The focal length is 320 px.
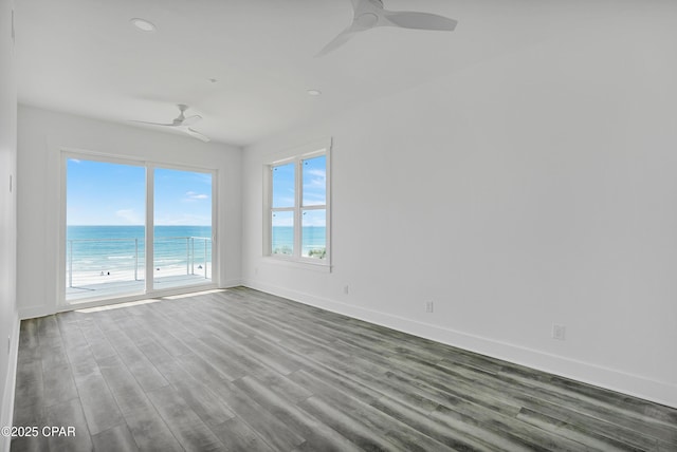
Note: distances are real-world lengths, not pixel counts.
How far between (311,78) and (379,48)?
864mm

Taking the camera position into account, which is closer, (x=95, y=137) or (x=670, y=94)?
(x=670, y=94)

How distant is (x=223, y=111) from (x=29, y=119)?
247 cm

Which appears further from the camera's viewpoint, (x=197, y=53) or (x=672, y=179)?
(x=197, y=53)

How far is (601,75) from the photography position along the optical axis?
243cm

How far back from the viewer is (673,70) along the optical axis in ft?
7.13

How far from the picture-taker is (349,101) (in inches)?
158

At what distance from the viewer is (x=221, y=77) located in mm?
3303

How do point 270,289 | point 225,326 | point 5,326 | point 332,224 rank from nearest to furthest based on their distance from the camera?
point 5,326
point 225,326
point 332,224
point 270,289

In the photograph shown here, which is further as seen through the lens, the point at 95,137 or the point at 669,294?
the point at 95,137

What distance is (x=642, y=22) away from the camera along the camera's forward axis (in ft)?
7.45

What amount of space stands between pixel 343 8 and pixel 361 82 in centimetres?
123

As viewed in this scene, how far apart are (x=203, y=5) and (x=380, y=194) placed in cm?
251

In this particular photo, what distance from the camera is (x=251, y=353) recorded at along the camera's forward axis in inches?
119

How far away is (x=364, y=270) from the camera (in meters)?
4.11

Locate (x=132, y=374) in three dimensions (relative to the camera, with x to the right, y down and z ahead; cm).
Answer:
(-166, 120, 261)

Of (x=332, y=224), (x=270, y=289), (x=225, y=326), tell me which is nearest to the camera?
(x=225, y=326)

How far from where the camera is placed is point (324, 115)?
4.50 meters

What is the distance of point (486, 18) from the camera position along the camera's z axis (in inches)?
93.0

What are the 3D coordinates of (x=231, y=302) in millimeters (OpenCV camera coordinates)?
(-1653, 1180, 4961)

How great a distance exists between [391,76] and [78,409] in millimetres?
3729

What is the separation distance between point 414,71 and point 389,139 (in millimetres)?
829

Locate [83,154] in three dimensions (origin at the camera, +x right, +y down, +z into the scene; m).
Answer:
(-3.74, -1.04, 4.71)
